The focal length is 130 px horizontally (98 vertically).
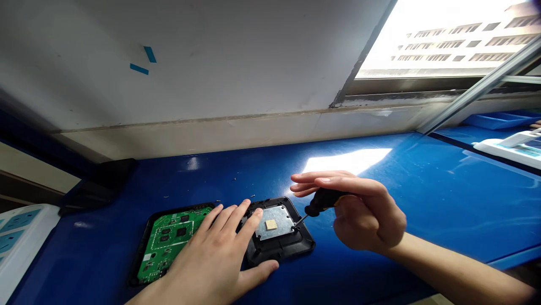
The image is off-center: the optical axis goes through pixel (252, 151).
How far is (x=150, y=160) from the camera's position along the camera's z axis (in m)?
0.373

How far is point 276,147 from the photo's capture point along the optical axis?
0.449 metres

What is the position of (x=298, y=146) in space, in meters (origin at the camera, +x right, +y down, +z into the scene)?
(0.157, -0.024, 0.455)

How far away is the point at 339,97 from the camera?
0.379m

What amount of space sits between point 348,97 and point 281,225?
0.470m

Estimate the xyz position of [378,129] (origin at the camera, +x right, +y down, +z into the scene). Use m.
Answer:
(0.484, -0.109, 0.515)

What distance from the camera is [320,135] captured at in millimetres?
459

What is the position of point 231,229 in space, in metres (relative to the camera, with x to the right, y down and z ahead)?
(-0.030, 0.147, 0.190)

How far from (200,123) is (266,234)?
33.3 centimetres

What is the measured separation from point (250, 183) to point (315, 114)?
1.057 ft

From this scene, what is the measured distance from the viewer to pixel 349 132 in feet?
1.601

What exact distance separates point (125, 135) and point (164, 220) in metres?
0.275

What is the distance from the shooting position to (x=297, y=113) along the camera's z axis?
387 millimetres

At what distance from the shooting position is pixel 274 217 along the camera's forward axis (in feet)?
0.756

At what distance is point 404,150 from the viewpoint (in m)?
0.429

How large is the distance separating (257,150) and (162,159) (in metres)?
0.283

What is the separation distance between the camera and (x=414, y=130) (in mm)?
554
